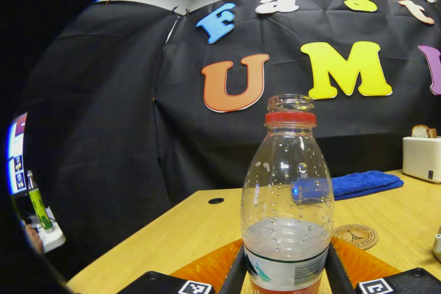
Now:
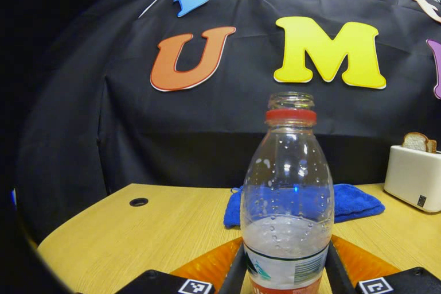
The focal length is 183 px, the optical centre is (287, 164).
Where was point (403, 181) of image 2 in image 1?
[415, 162]
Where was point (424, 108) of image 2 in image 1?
[426, 104]
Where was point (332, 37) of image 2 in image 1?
[346, 57]
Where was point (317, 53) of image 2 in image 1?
[337, 73]
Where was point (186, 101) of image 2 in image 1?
[242, 120]
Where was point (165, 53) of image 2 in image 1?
[212, 79]
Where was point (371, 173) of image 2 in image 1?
[391, 159]
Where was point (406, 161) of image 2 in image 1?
[414, 147]
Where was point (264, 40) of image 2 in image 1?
[295, 65]
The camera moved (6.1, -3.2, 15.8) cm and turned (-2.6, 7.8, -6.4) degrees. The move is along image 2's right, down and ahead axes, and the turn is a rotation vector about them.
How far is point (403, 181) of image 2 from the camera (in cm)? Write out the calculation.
Same point in image 1: (415, 162)
Lens distortion: too large to triangulate
Depth: about 41.0 cm
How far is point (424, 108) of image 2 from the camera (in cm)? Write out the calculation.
Same point in image 1: (426, 104)
Lens distortion: too large to triangulate
Depth: about 47.0 cm
